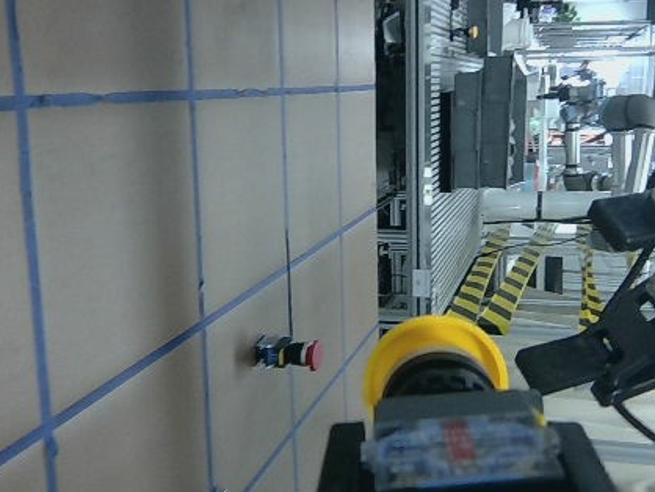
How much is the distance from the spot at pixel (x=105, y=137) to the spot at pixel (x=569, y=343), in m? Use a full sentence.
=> The direct distance between the spot at pixel (x=105, y=137) and the spot at pixel (x=569, y=343) works out to 0.437 m.
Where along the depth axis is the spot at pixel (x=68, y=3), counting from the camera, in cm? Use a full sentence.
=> From where the picture was taken, the spot at pixel (x=68, y=3) is about 57.0 cm away.
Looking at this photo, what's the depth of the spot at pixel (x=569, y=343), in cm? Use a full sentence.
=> The z-distance from the camera to the spot at pixel (x=569, y=343) is 33.3 cm.
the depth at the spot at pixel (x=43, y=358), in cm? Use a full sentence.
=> The distance between the lens and the spot at pixel (x=43, y=358) is 56.7 cm.
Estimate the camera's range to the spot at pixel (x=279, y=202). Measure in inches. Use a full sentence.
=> Along the camera's viewing axis, the spot at pixel (x=279, y=202) is 38.7 in out.
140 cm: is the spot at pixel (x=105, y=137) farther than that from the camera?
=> no
